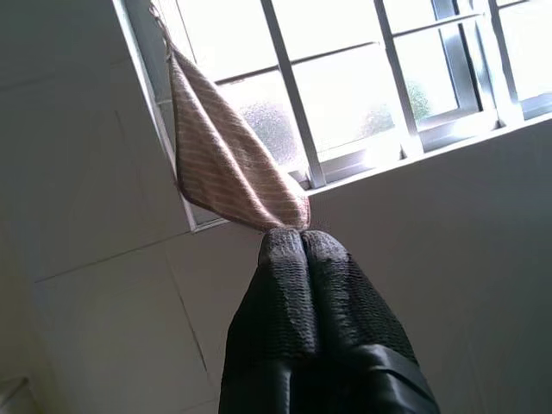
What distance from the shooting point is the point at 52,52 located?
1.379 ft

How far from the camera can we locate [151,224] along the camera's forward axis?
44.6 cm

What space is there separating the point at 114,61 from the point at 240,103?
0.181 metres

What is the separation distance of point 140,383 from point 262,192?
0.303 metres

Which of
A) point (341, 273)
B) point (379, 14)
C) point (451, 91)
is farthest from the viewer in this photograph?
point (451, 91)

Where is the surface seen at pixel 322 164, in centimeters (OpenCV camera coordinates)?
(7.1, -7.0, 56.2)

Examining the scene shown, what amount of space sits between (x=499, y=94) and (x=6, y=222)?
76.3 cm

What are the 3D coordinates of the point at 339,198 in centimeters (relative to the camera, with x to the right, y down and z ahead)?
(8.5, -1.3, 48.5)

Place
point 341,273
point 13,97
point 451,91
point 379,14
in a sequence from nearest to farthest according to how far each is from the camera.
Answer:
point 341,273, point 13,97, point 379,14, point 451,91

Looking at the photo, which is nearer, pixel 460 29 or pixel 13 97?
pixel 13 97

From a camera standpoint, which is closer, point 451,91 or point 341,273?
point 341,273

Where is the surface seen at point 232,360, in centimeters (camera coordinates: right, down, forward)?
(-0.8, 2.6, 6.1)

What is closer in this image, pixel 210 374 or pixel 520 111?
pixel 210 374

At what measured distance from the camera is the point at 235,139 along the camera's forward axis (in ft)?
1.562

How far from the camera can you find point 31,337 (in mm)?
439

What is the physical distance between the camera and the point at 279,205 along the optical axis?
1.460ft

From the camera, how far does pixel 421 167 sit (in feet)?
1.663

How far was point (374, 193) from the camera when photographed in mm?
495

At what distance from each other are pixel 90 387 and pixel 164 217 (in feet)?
0.801

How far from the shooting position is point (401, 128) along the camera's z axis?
1.860ft

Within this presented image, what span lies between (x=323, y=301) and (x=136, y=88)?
443 millimetres

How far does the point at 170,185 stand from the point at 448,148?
16.48 inches

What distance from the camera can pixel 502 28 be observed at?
22.79 inches
